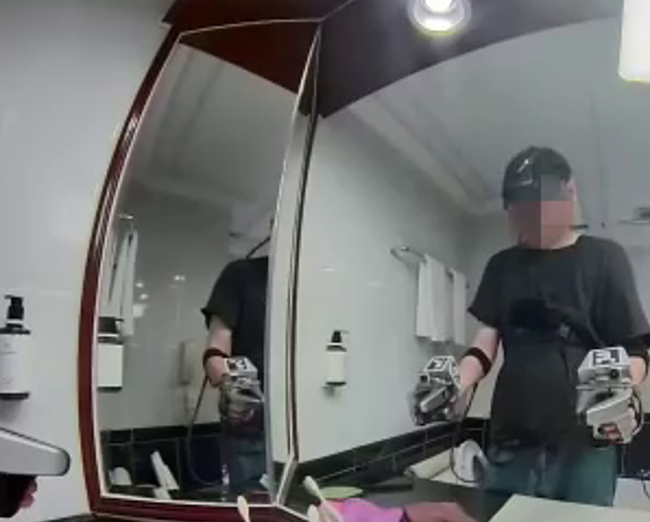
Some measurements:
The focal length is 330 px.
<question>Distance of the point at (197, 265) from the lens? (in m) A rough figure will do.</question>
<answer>2.00 meters</answer>
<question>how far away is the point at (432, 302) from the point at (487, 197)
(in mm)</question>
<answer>858 millimeters</answer>
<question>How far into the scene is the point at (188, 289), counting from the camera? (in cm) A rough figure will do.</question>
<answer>194 centimeters</answer>
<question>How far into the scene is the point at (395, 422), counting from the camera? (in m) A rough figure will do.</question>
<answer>1.16 meters</answer>
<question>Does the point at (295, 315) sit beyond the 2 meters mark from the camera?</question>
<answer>no</answer>
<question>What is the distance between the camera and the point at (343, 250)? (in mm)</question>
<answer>1157 millimeters</answer>
